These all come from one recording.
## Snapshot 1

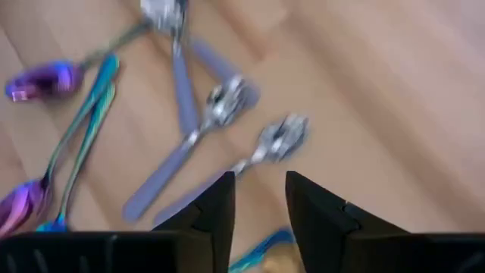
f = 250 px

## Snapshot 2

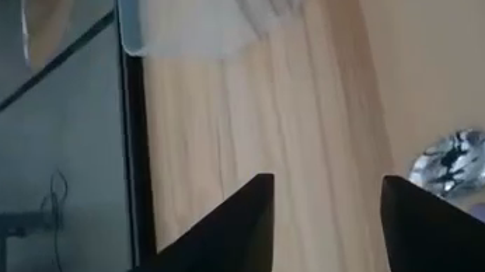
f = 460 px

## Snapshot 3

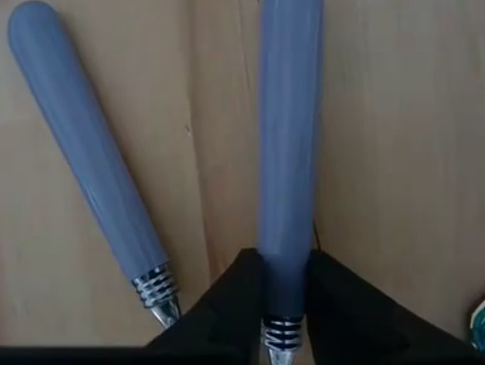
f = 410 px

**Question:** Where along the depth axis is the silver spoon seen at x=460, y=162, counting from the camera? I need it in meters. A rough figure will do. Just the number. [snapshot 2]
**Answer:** 0.23

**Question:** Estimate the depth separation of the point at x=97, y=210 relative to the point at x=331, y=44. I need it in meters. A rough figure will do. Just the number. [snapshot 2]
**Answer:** 2.05

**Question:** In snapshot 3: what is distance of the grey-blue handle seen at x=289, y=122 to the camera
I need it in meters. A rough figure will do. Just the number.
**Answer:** 0.09

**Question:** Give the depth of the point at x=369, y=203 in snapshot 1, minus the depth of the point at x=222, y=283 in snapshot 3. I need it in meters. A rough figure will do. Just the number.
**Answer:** 0.14

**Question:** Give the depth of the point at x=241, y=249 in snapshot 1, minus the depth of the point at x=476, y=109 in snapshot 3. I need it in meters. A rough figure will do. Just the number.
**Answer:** 0.13

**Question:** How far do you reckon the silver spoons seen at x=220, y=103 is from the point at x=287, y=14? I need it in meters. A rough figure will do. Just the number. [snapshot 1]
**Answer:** 0.12

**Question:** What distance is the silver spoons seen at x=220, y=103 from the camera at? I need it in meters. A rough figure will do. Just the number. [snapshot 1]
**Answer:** 0.23

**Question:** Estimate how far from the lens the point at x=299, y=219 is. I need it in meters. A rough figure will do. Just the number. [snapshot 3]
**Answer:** 0.09

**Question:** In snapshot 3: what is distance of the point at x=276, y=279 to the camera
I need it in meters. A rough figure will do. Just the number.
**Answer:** 0.09

